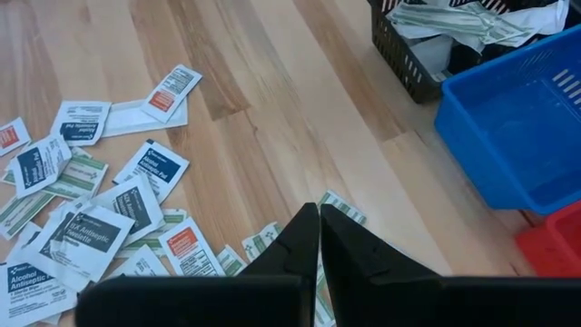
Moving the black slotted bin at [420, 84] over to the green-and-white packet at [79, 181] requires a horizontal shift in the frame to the left.
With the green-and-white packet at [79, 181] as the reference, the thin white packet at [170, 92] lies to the right in the picture.
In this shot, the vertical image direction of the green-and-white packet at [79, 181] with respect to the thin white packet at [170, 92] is down.
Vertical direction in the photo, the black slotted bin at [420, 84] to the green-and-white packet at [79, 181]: down.
